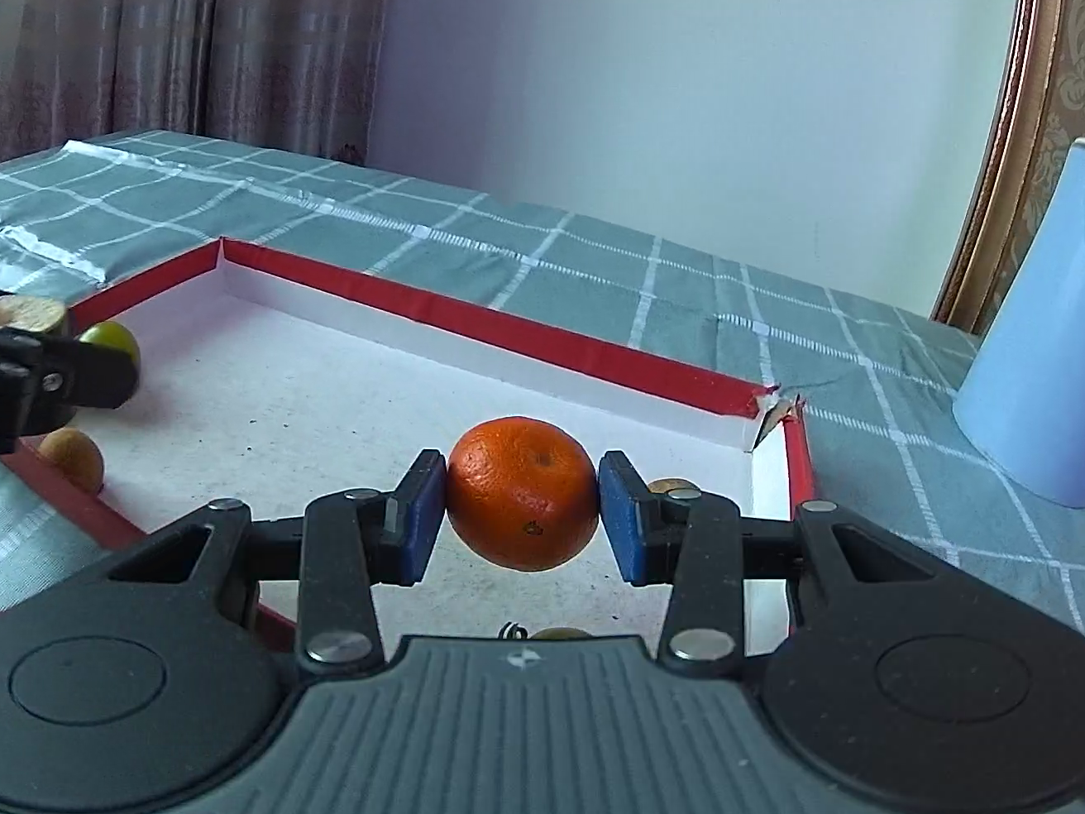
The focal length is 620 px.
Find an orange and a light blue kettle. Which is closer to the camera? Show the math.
Orange: pixel (521, 483), depth ≈ 12.8 cm
Light blue kettle: pixel (1049, 401), depth ≈ 29.2 cm
Depths: 12.8 < 29.2
Closer: orange
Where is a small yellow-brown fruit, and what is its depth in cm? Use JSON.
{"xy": [66, 450], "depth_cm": 17.0}
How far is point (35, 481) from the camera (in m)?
0.166
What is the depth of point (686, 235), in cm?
109.5
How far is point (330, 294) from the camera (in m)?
0.325
